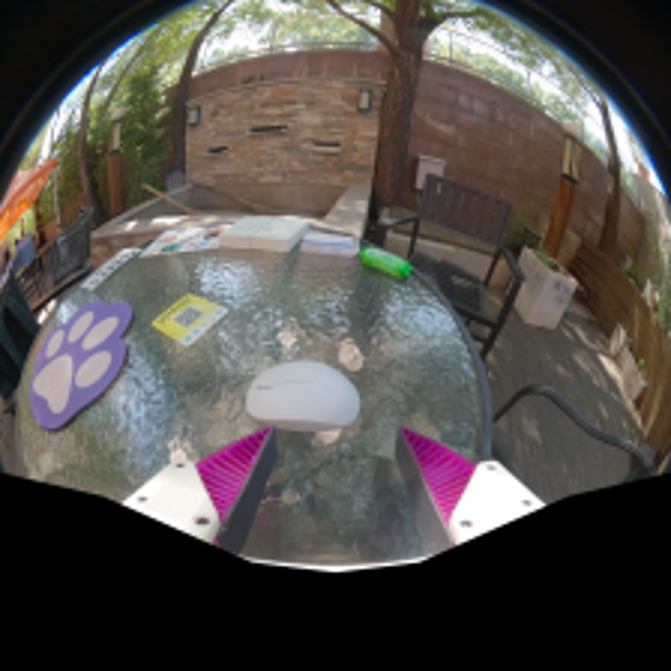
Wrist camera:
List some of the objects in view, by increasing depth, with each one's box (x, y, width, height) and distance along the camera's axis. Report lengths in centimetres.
- white computer mouse: [246, 359, 113, 72], 20.4 cm
- yellow card: [153, 294, 75, 50], 31.1 cm
- green bottle: [359, 249, 54, 30], 44.0 cm
- white box: [219, 216, 90, 36], 46.9 cm
- black metal chair: [374, 174, 150, 185], 108.6 cm
- white box: [515, 249, 63, 81], 152.9 cm

